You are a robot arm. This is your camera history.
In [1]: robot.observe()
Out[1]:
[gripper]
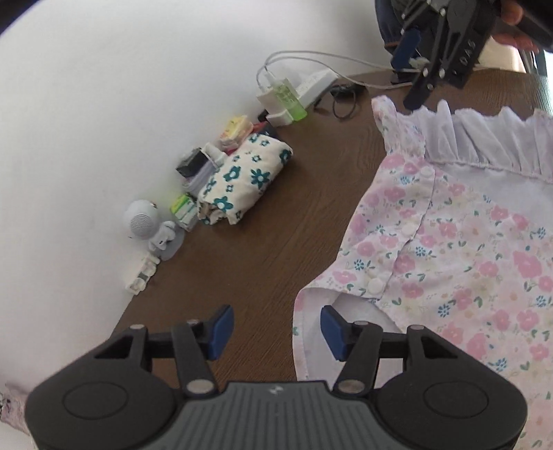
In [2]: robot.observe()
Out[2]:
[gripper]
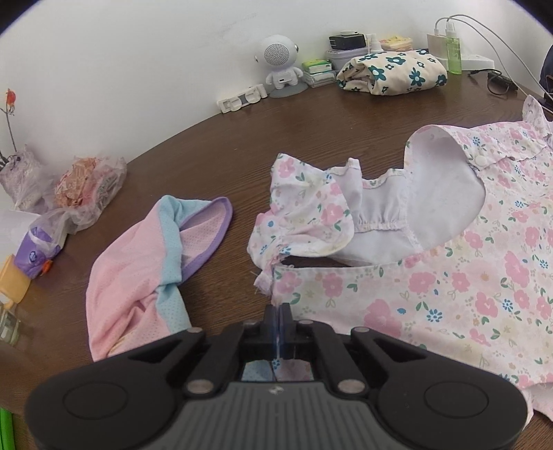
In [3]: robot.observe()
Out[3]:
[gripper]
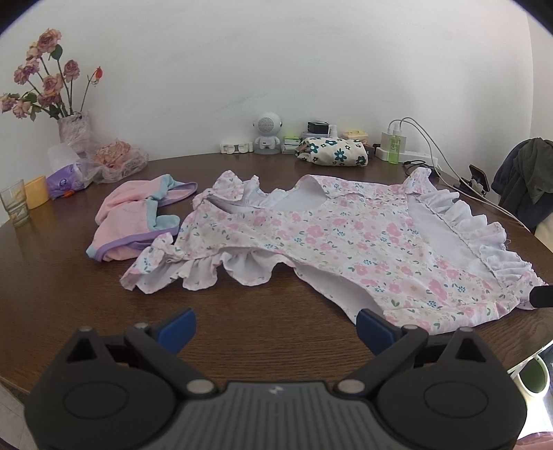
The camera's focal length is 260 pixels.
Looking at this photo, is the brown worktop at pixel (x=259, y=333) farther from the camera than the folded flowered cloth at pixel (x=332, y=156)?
nope
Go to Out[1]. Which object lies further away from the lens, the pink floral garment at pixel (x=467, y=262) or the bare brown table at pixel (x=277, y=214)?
the bare brown table
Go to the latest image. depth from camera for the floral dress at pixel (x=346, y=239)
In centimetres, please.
32.3 cm
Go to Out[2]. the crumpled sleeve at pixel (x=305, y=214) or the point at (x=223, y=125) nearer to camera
the crumpled sleeve at pixel (x=305, y=214)
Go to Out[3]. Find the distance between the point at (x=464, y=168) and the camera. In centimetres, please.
83.4 cm
